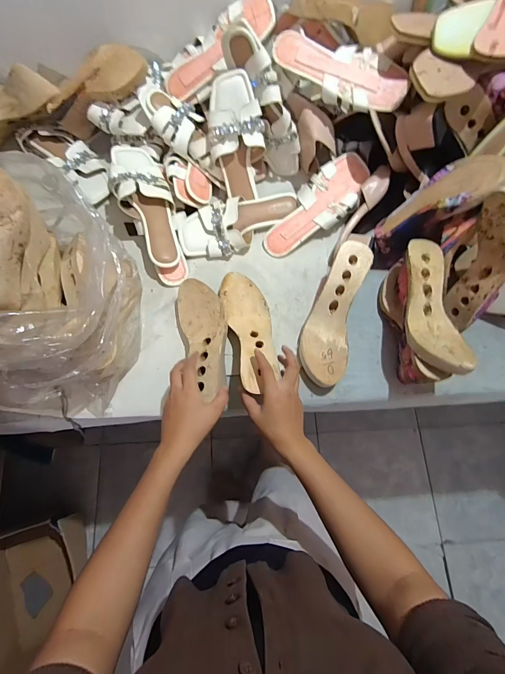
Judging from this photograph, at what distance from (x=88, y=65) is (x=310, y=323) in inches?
23.94

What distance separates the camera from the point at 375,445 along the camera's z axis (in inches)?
51.05

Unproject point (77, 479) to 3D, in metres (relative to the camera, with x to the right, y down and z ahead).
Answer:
(-0.568, 0.463, 1.092)

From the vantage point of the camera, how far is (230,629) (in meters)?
0.258

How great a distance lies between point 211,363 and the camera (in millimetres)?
505

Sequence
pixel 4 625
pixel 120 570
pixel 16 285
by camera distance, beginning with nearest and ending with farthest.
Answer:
pixel 120 570, pixel 16 285, pixel 4 625

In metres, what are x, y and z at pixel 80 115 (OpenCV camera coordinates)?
(-0.337, -0.433, 0.658)

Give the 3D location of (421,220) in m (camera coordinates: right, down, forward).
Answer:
(0.290, -0.200, 0.577)

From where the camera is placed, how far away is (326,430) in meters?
1.251

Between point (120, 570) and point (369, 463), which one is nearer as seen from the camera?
point (120, 570)

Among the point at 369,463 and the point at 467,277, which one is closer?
the point at 467,277

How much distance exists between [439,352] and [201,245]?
0.452 meters

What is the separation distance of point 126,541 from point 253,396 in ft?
0.764

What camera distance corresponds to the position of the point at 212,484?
1180 mm

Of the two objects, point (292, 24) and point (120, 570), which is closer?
point (120, 570)

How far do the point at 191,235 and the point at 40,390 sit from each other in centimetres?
37.3

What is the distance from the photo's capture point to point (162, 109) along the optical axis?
24.35 inches

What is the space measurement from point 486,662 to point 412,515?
107.6 centimetres

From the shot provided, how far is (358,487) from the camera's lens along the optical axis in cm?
118.9

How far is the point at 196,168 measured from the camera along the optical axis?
0.651 metres

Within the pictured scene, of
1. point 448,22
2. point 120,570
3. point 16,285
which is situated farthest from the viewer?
point 448,22

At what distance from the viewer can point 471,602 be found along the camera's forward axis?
1088mm

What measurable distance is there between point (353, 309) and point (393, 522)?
89.5cm
